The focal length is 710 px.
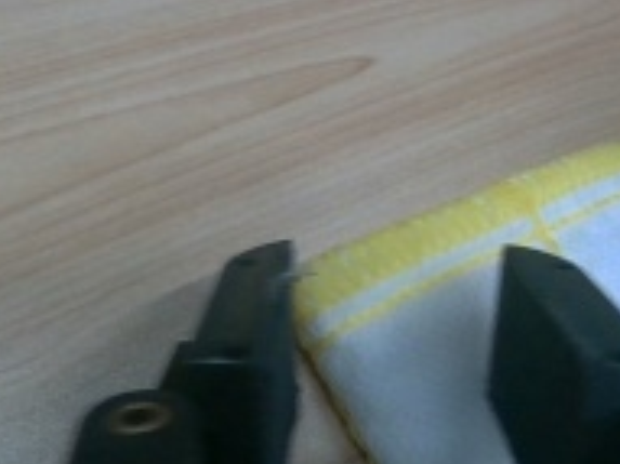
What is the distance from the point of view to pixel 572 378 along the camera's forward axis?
7.1 cm

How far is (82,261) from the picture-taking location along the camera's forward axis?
11.5 centimetres

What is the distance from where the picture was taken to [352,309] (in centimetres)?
9.9

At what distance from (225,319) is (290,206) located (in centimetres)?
4.9

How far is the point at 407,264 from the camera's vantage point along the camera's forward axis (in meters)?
0.104

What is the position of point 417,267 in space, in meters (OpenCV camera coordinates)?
(0.016, 0.005, 0.104)

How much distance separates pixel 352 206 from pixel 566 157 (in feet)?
0.138

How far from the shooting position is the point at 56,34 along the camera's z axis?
14.1 centimetres

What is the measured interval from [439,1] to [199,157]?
74mm

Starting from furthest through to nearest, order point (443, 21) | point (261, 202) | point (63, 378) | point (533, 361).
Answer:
1. point (443, 21)
2. point (261, 202)
3. point (63, 378)
4. point (533, 361)

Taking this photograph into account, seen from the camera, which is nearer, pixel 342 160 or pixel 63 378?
pixel 63 378

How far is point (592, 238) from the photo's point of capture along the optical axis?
112 mm

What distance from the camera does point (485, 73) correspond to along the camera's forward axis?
155 mm

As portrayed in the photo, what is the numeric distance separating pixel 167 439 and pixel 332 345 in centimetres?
3.6

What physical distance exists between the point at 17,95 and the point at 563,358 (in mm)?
106

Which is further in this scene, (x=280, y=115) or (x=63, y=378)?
(x=280, y=115)

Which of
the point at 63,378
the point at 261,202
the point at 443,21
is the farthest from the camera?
the point at 443,21

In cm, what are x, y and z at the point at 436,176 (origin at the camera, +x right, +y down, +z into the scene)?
(2.4, -1.0, 13.6)

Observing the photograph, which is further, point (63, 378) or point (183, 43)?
point (183, 43)

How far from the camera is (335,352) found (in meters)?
0.096

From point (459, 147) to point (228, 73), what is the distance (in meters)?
0.048

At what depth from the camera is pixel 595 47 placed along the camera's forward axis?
16.7 cm

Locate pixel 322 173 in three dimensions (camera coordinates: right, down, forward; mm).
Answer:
(3, -11, 133)
